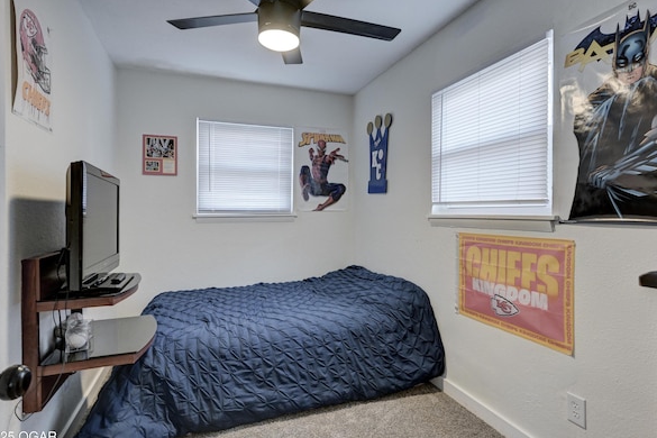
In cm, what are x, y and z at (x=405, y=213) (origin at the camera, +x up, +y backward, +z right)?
(4, -287, 62)

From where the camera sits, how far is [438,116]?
2.50 metres

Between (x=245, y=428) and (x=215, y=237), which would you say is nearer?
(x=245, y=428)

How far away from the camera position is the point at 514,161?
1.92m

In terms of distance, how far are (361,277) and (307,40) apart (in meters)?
1.98

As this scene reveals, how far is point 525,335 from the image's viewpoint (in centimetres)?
183

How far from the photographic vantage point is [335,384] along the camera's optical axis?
2152mm

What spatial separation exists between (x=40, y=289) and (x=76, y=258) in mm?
219

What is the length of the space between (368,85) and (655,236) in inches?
106

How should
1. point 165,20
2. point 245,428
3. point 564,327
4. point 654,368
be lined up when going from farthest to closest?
point 165,20 → point 245,428 → point 564,327 → point 654,368

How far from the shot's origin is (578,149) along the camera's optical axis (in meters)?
1.55

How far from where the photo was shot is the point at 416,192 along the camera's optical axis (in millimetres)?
2743

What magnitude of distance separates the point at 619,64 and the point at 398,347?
1.86m

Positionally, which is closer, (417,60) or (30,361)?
(30,361)

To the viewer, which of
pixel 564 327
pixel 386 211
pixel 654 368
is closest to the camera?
pixel 654 368

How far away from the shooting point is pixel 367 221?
3534mm

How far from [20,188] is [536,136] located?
2.26 m

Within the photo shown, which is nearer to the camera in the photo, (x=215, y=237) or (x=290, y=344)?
(x=290, y=344)

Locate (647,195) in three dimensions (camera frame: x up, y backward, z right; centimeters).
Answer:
(8, -130, 116)

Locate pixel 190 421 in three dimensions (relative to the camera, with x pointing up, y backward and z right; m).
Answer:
(-1.04, -1.87, -0.71)

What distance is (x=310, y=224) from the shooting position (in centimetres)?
371

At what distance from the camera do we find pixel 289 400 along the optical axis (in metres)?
2.04

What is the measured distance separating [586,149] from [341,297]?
1.85 meters
